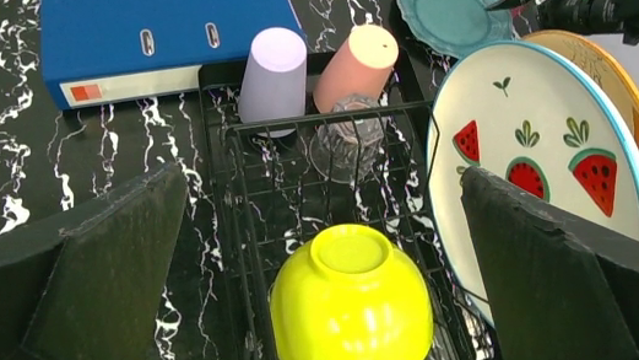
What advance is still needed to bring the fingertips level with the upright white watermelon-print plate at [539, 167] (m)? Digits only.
0.091

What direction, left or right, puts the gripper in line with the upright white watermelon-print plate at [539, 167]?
right

